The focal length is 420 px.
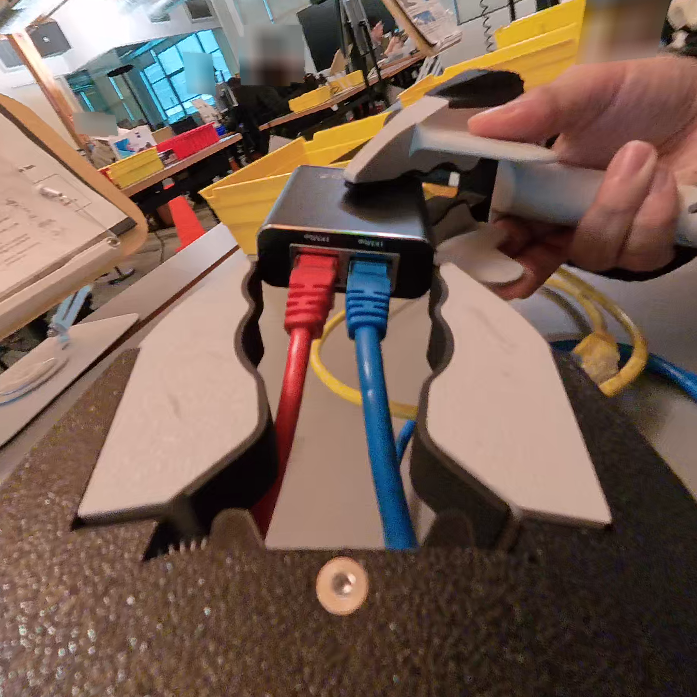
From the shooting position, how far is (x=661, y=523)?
63 mm

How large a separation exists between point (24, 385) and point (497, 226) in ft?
1.633

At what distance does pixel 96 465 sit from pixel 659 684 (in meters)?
0.076

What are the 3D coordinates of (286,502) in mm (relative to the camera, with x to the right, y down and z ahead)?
(-32, 77, 227)

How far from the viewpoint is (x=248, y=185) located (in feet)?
1.496

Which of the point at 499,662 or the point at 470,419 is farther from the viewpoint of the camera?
the point at 470,419

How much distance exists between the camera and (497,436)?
0.242 ft

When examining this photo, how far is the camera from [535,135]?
147 mm

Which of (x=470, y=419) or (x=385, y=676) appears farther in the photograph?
(x=470, y=419)

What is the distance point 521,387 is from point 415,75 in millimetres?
5277

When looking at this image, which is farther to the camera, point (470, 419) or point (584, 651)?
point (470, 419)

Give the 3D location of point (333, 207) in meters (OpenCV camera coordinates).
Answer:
(-0.005, -0.047, 0.128)

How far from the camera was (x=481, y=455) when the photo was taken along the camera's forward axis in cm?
7.1

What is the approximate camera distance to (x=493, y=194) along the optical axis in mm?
197

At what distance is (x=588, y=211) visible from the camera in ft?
0.524

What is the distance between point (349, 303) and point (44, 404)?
421mm

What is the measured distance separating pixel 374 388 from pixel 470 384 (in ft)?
0.092

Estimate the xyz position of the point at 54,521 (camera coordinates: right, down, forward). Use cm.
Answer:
(-4.2, 2.4, 6.2)

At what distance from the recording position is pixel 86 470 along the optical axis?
6.8 centimetres

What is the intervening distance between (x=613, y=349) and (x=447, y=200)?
0.338 feet

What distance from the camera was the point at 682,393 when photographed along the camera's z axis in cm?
19.4
